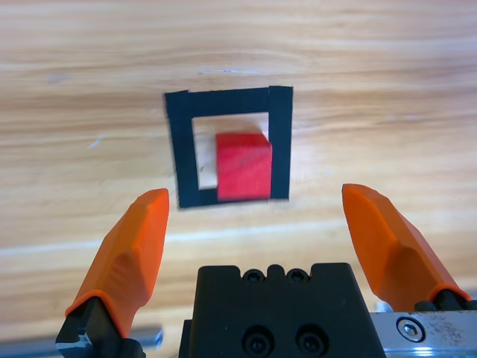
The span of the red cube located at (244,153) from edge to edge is 4 cm.
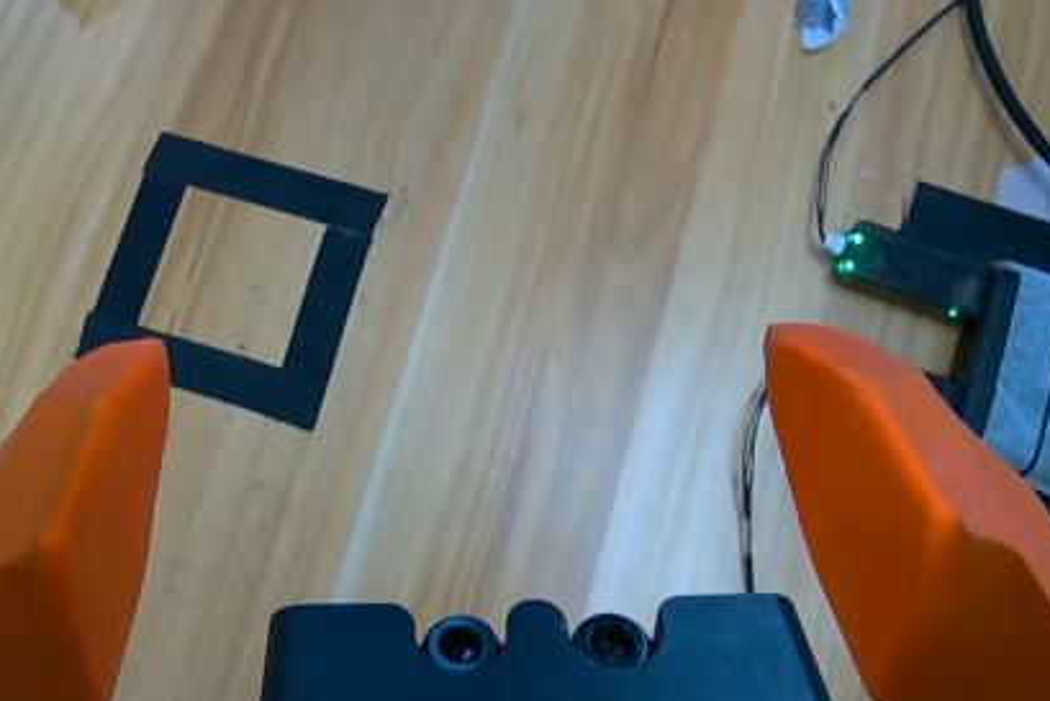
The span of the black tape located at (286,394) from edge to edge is 10 cm.
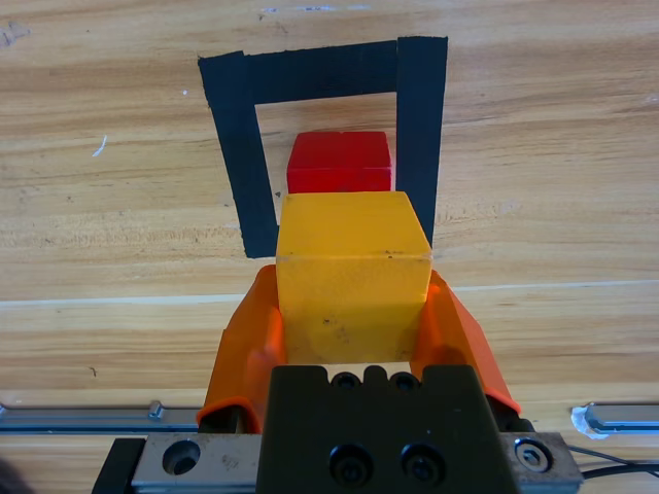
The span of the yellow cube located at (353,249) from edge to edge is 4 cm.
